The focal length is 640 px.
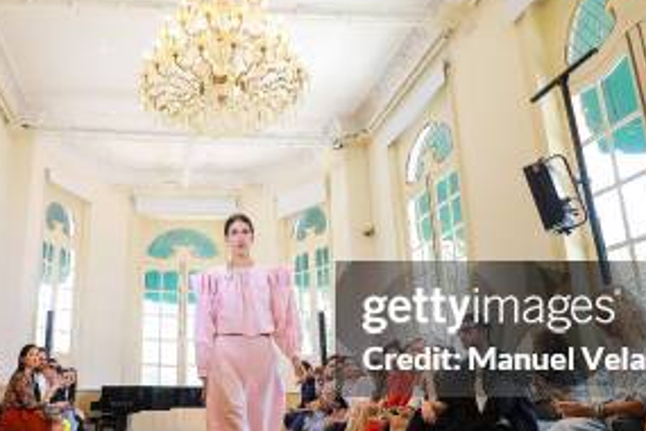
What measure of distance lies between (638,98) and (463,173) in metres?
2.15

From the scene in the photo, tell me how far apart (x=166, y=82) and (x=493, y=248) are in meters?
3.29

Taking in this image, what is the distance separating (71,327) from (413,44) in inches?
272

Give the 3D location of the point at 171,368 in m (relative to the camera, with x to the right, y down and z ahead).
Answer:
(-2.79, 2.76, 11.42)

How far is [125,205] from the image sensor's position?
38.0 ft

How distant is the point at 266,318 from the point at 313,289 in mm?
8061

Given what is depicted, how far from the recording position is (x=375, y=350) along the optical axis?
736 cm

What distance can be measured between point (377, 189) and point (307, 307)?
276cm

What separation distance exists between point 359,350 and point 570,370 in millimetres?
4759

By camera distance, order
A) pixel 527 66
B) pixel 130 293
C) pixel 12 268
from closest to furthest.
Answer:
1. pixel 527 66
2. pixel 12 268
3. pixel 130 293

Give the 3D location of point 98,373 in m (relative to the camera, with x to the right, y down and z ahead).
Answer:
(-3.82, 2.66, 10.46)

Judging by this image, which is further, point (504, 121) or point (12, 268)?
point (12, 268)

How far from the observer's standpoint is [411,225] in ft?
27.6

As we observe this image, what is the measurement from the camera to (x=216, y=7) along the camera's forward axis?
4.40m

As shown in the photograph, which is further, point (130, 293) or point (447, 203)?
point (130, 293)

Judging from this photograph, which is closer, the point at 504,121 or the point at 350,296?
the point at 504,121

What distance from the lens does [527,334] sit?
17.1ft

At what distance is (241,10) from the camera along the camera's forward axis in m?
4.45

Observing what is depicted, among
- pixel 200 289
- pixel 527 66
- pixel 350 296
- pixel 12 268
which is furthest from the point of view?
pixel 350 296

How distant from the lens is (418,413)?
4610 mm

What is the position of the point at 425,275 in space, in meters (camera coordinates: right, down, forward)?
(1.14, 0.69, 7.98)

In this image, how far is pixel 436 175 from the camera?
766cm

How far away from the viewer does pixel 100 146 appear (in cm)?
1038
